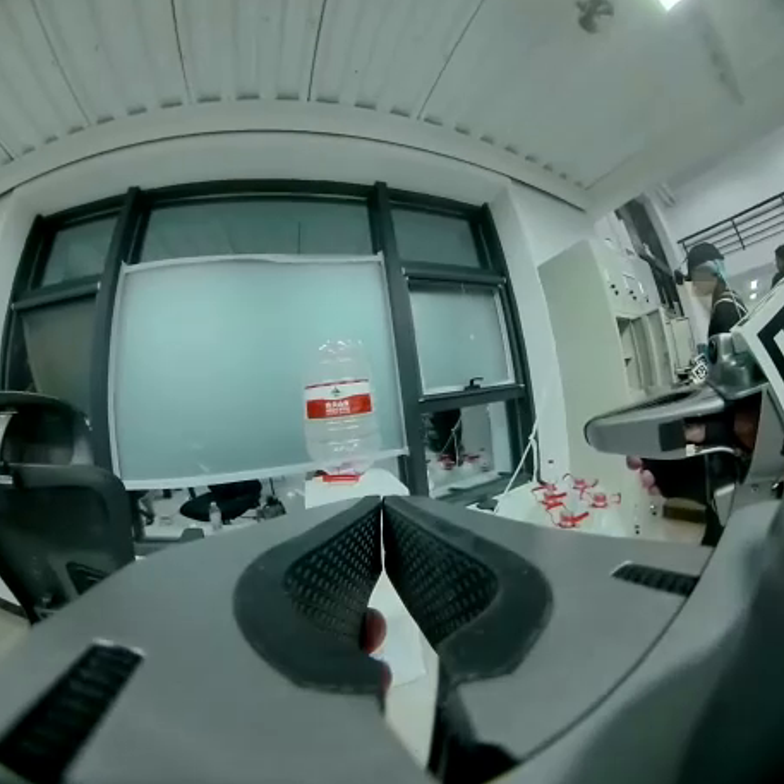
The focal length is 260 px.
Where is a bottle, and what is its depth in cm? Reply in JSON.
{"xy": [342, 422], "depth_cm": 71.4}
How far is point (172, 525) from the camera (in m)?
1.085
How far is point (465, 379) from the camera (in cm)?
157.2
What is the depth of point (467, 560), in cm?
6.3
